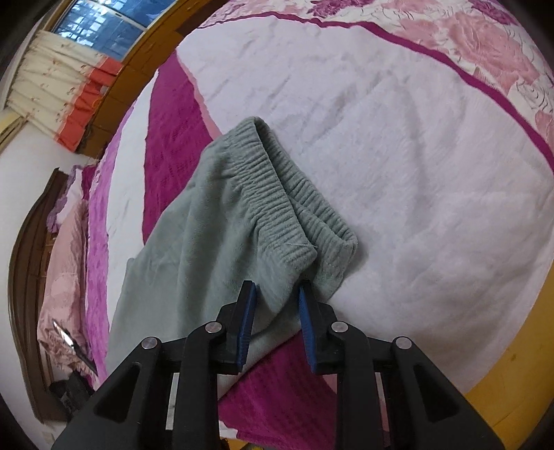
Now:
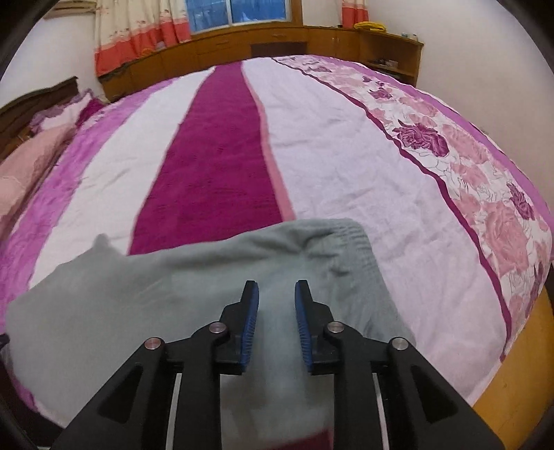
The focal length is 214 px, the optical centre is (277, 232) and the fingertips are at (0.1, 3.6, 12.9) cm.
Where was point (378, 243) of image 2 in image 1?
[308, 125]
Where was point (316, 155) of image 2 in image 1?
[238, 84]
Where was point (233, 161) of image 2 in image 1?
[184, 139]
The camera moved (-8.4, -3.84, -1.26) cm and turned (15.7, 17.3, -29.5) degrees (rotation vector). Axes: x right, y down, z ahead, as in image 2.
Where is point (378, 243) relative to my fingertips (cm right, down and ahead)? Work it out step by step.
Same point in image 1: (308, 125)
Lens distortion: significant, but it mostly cancels in the depth
Without the rotation = (308, 125) rotated by (-15.7, -17.3, 29.5) degrees = (275, 201)
Disparity in x = 275 - 378 = -103 px
Pixels from centre = 275 - 277 = -2 px
Depth = (focal length * move right - pixels from centre * move ahead) / disparity = (214 * (-8.4) - (-2) * (-1.26)) / (-103) = (-1797.6 - 2.52) / (-103) = -1800.12 / (-103) = 17.5 cm
Right of the camera: about 9.1 cm
Down from the camera: about 1.0 cm
From the fingertips = (right, down, depth) - fingertips = (9.1, 1.0, 17.5) - (0.1, 3.6, 12.9) = (9.0, -2.6, 4.6) cm
If I closed now, would that point be between the fingertips? no
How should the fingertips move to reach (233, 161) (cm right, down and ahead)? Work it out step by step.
Same point in image 1: (184, 139)
Lens distortion: significant, but it mostly cancels in the depth
Without the rotation = (184, 139) rotated by (-15.7, -17.3, 29.5) degrees = (163, 142)
Disparity in x = 163 - 233 = -70 px
Pixels from centre = 163 - 277 = -114 px
Depth = (focal length * move right - pixels from centre * move ahead) / disparity = (214 * (-8.4) - (-114) * (-1.26)) / (-70) = (-1797.6 - 143.64) / (-70) = -1941.24 / (-70) = 27.7 cm
Right of the camera: about -6.0 cm
Down from the camera: about -9.7 cm
From the fingertips = (right, down, depth) - fingertips = (-6.0, -9.7, 27.7) - (0.1, 3.6, 12.9) = (-6.1, -13.3, 14.8) cm
If I closed now, would that point be between the fingertips? no
